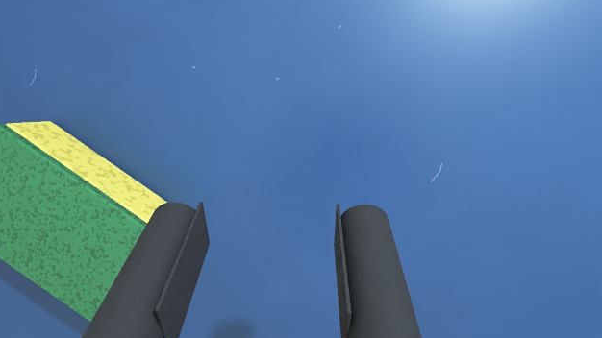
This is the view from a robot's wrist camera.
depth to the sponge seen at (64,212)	0.191 metres
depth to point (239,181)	0.215 metres
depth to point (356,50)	0.195 metres
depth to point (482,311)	0.209 metres
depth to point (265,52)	0.201 metres
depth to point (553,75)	0.184 metres
